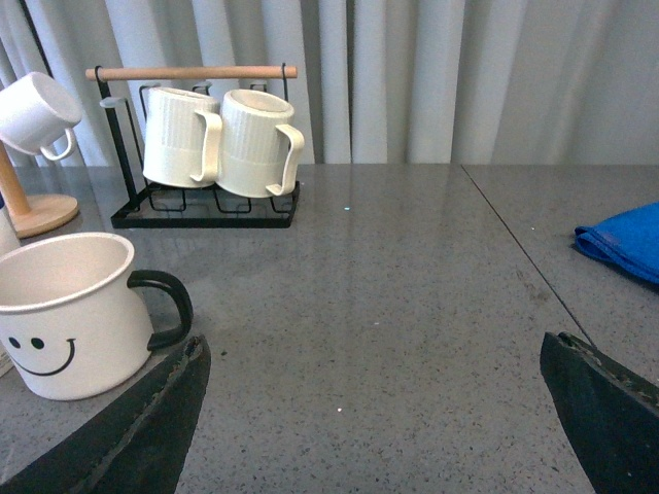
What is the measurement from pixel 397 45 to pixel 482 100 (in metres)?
0.16

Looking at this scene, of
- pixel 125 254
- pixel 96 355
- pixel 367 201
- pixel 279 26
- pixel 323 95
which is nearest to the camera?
pixel 96 355

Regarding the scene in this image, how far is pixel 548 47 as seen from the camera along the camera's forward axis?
2.079 ft

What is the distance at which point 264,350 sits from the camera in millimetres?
319

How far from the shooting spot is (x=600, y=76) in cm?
65.9

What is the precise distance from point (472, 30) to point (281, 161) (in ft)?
1.33

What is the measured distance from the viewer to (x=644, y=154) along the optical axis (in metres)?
0.70

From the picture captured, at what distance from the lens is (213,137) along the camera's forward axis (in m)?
0.42

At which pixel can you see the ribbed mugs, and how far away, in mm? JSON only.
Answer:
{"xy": [216, 138], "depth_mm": 426}

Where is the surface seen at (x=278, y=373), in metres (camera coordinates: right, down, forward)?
(-0.038, 0.088, 0.299)

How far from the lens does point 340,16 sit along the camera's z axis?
60.2cm

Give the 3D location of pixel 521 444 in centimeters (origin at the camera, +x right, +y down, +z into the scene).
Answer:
(11.6, 11.6, 24.6)

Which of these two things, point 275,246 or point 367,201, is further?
point 367,201

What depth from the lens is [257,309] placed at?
1.189 feet

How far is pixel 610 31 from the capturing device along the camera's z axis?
0.63 meters

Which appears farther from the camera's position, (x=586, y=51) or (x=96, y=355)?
(x=586, y=51)

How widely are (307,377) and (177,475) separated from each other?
21.6cm

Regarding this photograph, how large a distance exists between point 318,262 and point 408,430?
8.22 inches
